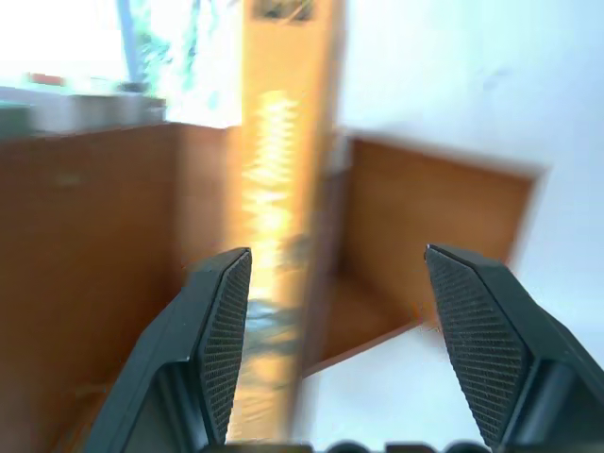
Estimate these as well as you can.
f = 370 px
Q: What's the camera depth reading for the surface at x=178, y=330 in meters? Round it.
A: 0.07 metres
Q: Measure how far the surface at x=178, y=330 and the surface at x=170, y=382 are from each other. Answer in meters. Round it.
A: 0.01 metres
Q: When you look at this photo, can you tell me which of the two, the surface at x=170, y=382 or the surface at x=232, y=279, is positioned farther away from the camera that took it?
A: the surface at x=232, y=279
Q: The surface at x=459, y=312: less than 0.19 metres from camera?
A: yep
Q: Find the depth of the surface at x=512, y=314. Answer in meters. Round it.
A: 0.07 metres
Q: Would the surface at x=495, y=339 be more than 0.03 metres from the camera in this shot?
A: yep
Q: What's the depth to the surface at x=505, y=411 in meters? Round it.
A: 0.07 metres
